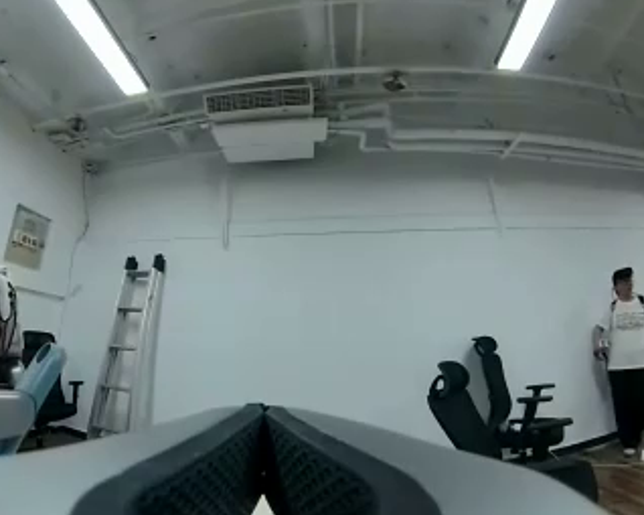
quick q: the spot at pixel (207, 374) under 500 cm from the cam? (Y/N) N.
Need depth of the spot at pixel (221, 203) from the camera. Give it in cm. 789.8 cm.
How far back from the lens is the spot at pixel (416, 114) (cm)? 710.7 cm.
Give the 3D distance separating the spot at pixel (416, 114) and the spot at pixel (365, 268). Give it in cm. 381.3 cm.
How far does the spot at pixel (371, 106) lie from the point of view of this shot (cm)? 645.2 cm.
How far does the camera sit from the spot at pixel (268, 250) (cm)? 746.5 cm.
